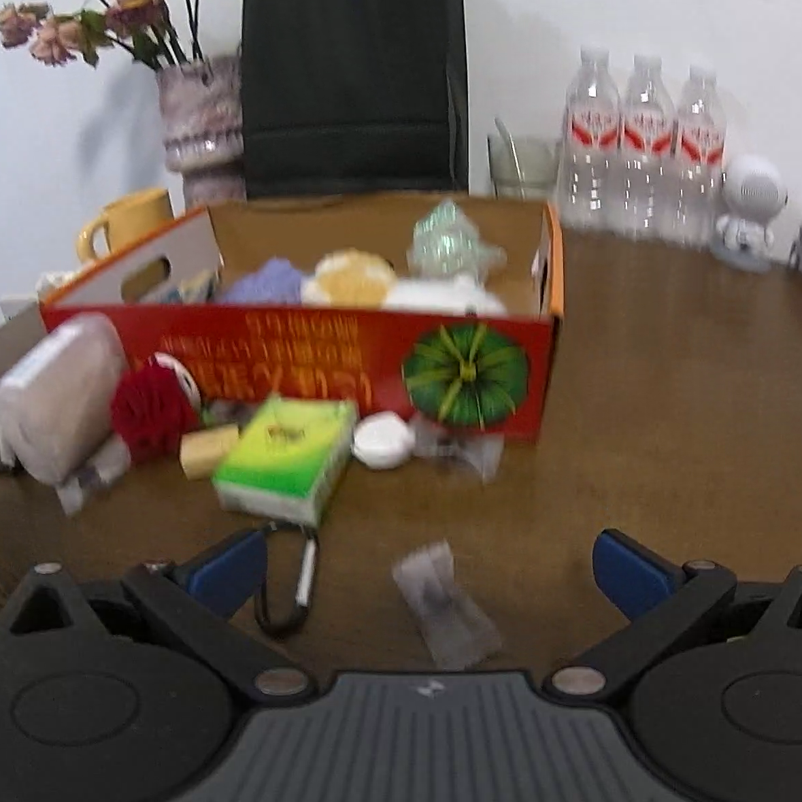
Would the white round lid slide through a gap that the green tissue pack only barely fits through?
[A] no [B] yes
[B]
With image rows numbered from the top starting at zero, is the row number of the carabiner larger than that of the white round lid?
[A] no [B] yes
[B]
